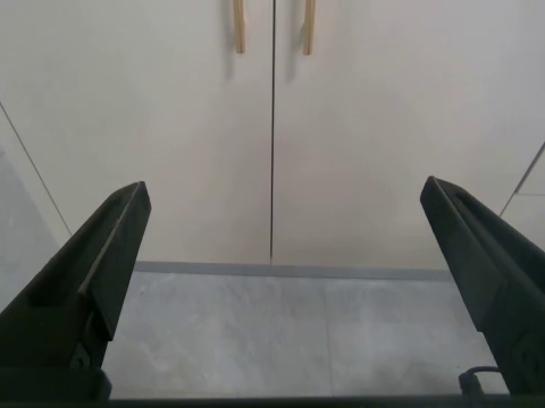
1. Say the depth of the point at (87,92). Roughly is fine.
52 centimetres
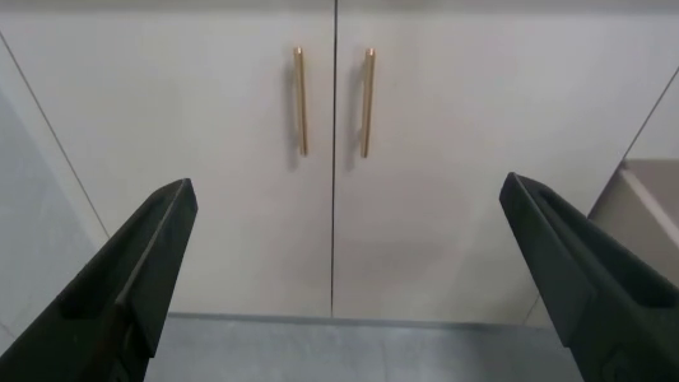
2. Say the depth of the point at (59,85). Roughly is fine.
53 centimetres
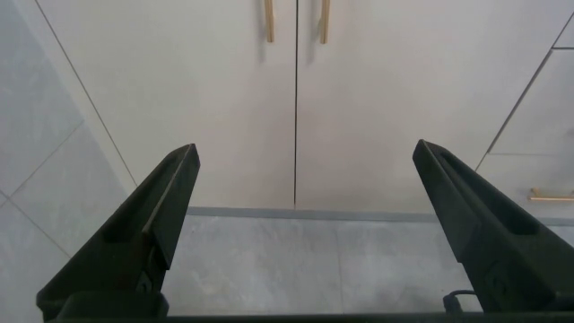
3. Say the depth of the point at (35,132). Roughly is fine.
50 centimetres
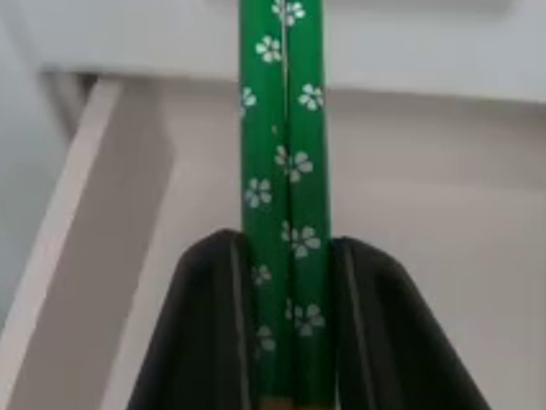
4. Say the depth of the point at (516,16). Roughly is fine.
42 centimetres
